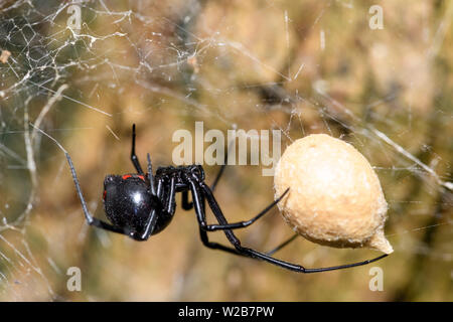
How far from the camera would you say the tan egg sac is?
The depth is 0.06 m.
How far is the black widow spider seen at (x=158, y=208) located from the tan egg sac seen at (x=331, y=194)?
It comes to 0.02 m.
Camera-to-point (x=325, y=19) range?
0.08 m, roughly.
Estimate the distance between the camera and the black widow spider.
The black widow spider sits about 0.07 m away.
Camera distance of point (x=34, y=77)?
Approximately 0.08 m.
